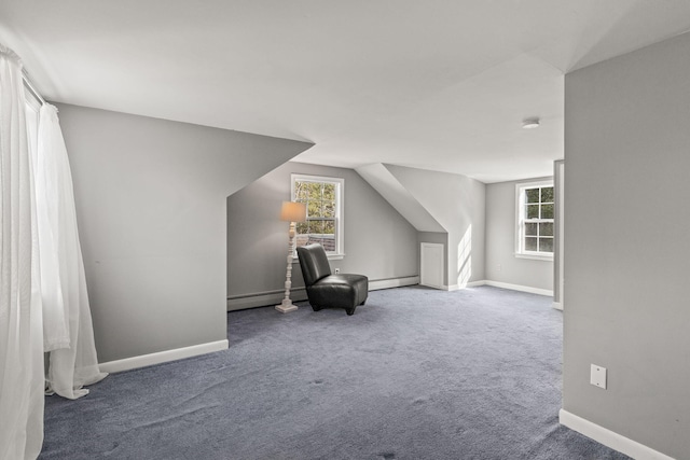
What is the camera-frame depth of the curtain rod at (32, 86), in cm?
214.7
